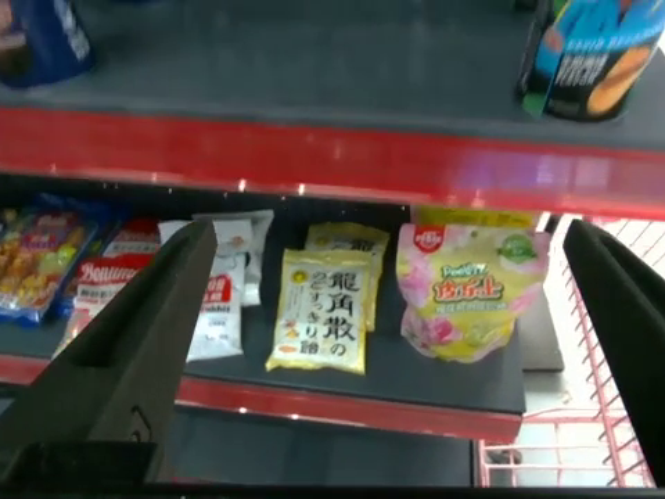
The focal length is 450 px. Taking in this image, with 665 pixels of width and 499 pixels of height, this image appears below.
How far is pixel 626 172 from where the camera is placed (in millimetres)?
251

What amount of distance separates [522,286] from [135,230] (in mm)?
616

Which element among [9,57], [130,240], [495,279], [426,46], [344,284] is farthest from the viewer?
[130,240]

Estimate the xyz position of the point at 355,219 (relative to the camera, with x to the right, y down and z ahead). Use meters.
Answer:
(0.036, -0.049, 0.757)

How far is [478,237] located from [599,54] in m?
0.307

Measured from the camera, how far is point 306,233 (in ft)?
2.489

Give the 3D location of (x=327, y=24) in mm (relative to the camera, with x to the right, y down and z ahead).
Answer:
(-5, -177, 355)

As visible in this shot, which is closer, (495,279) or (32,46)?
(32,46)

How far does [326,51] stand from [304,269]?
402 millimetres

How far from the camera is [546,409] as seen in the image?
100.2cm

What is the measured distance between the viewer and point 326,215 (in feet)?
2.505

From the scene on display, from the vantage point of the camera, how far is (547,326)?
44.91 inches

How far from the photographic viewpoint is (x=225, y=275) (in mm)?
666

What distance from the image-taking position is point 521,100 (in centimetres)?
26.9

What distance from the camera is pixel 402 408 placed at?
1.922ft

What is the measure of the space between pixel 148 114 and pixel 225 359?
0.420 metres

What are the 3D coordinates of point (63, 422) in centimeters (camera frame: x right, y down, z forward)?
(-3.8, 2.5, 6.6)

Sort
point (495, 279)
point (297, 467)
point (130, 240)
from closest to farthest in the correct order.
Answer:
1. point (495, 279)
2. point (130, 240)
3. point (297, 467)

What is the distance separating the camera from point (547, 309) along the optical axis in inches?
46.01

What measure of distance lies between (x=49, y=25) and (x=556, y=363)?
3.791 feet

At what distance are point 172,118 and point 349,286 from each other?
0.423 meters

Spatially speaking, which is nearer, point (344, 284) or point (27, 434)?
point (27, 434)
